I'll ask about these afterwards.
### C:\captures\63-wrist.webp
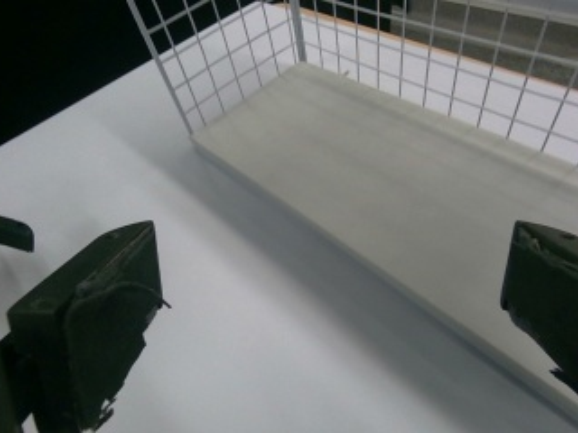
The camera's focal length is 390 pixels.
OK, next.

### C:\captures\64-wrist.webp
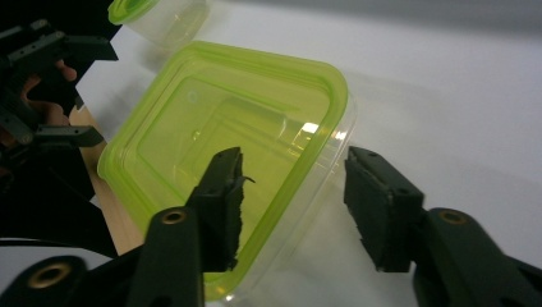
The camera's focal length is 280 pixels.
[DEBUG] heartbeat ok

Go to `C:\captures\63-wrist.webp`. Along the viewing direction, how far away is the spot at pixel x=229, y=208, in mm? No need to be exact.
326 millimeters

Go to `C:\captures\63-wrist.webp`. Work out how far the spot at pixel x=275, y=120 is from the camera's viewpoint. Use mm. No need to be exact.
364 millimeters

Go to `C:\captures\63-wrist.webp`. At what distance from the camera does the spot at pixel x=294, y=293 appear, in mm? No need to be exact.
268 millimeters

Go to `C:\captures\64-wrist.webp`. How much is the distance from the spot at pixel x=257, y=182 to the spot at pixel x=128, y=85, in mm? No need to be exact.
255 millimeters

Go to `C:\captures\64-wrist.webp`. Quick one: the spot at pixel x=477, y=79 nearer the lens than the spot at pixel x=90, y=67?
yes

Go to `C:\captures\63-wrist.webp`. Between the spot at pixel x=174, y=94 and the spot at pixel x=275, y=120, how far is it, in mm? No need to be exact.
91 millimeters

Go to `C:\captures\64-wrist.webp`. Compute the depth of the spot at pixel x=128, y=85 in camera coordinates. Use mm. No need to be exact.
341 millimeters

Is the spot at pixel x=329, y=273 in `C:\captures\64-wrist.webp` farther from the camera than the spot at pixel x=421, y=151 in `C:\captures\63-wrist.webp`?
no

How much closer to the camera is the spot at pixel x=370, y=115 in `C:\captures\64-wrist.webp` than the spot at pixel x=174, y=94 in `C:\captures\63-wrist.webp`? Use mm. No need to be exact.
187 millimeters

